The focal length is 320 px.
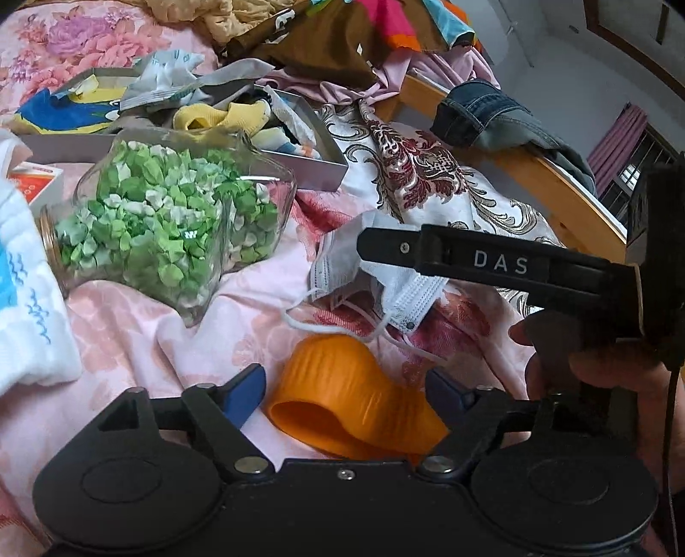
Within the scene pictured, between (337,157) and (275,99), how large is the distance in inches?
3.63

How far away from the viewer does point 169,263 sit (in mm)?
141

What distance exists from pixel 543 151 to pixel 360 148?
276mm

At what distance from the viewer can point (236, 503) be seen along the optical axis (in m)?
0.048

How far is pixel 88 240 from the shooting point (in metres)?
0.125

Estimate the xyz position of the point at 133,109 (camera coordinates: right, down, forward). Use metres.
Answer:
(-0.182, -0.159, 0.194)

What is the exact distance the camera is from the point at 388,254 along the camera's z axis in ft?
0.498

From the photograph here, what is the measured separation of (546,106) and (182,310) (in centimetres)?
302.6

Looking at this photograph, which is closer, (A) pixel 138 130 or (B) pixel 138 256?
(B) pixel 138 256

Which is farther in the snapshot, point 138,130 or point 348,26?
point 348,26

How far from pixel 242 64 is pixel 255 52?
1.102 ft

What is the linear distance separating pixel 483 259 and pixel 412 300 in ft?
0.318

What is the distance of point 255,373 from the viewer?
124 millimetres

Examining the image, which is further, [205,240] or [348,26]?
[348,26]

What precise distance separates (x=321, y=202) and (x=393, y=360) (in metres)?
0.165

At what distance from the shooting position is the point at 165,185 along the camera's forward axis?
161 millimetres

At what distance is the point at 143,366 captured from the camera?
0.397ft

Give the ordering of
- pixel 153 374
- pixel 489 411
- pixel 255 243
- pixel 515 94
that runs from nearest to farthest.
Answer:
pixel 489 411, pixel 153 374, pixel 255 243, pixel 515 94

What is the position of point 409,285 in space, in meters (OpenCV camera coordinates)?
(0.043, -0.006, 0.213)

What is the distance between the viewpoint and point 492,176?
420 millimetres

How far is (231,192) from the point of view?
0.594 feet

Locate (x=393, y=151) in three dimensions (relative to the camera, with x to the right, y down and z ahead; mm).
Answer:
(57, -173, 358)

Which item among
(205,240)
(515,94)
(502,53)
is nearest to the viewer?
(205,240)
